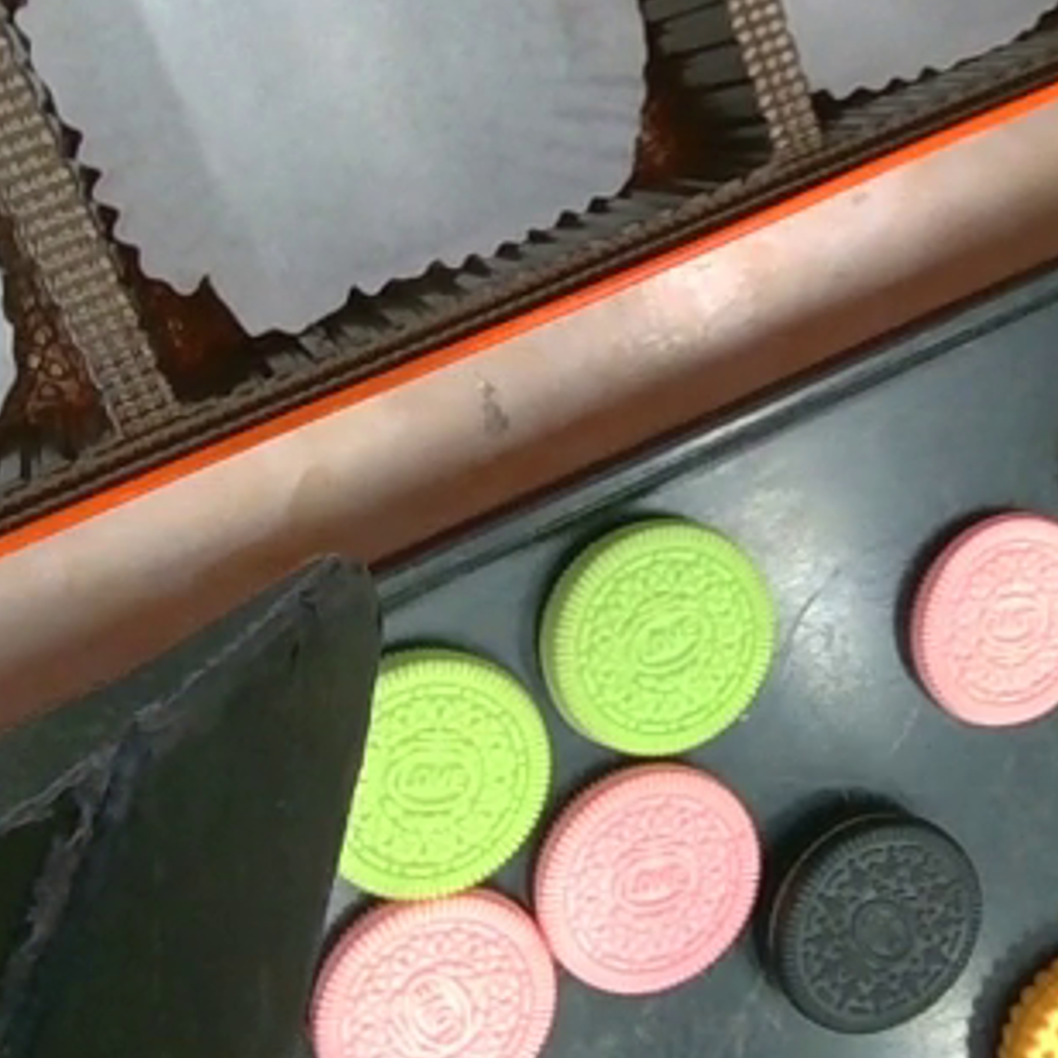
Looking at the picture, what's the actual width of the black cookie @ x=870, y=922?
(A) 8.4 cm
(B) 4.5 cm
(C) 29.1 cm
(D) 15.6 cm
B

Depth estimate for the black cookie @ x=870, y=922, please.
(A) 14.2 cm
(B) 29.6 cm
B

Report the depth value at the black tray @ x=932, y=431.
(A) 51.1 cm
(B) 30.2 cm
B

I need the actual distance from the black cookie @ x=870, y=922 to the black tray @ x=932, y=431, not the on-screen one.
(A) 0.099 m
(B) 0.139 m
A

